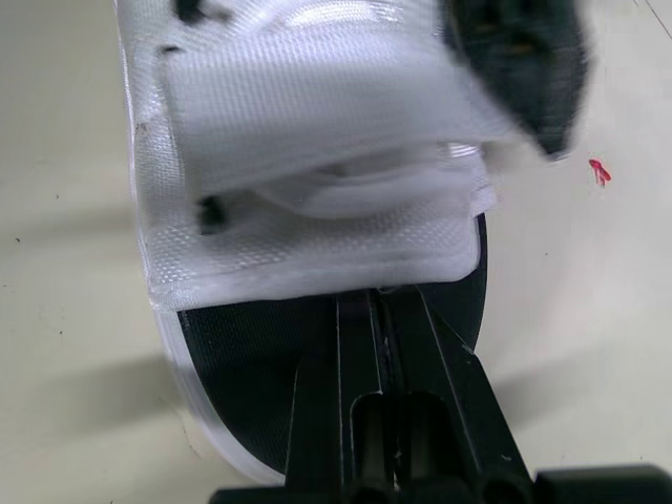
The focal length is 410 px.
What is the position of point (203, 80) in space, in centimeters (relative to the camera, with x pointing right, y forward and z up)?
(-2.1, 6.3, 2.7)

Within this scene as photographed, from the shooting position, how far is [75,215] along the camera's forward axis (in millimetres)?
114

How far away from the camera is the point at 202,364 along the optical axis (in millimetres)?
106

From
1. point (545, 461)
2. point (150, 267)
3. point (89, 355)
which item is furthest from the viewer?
point (545, 461)

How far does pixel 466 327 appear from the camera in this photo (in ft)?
0.401

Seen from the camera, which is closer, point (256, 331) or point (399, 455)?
point (399, 455)

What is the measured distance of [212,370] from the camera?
0.100 metres

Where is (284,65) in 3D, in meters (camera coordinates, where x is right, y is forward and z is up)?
(-0.009, 0.064, 0.029)

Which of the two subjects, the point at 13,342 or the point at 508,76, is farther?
the point at 13,342

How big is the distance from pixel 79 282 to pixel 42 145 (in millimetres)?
42

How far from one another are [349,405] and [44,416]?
0.282ft

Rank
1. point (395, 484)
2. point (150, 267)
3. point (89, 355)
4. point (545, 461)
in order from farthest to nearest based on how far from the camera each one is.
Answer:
point (545, 461) > point (89, 355) > point (150, 267) > point (395, 484)

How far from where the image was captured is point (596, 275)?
170 millimetres

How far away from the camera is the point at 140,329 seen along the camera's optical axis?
4.37 inches

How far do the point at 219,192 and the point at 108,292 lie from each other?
0.211 feet

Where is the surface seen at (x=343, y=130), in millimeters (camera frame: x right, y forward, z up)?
(1, 66, 20)

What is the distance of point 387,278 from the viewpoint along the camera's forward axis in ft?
0.256

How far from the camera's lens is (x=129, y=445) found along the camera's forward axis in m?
0.104

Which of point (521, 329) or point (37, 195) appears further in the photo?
point (521, 329)

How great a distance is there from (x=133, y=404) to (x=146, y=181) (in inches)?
2.38

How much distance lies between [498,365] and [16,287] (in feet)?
0.478

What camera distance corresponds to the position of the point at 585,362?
6.07 inches

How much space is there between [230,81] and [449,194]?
0.044m
